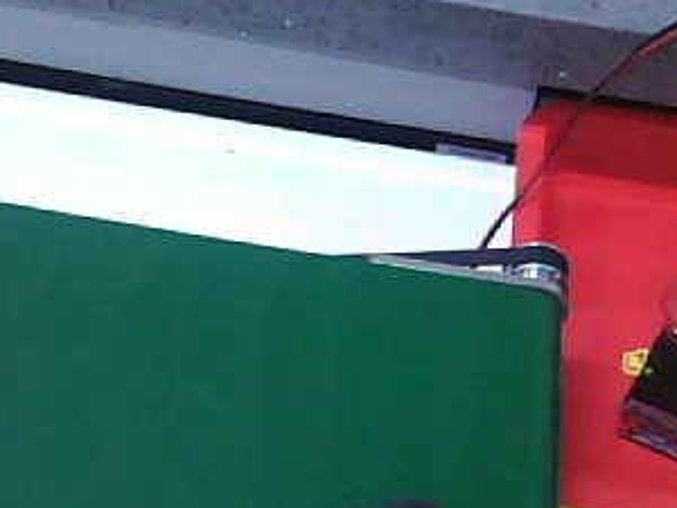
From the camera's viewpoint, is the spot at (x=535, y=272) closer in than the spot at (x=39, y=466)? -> no
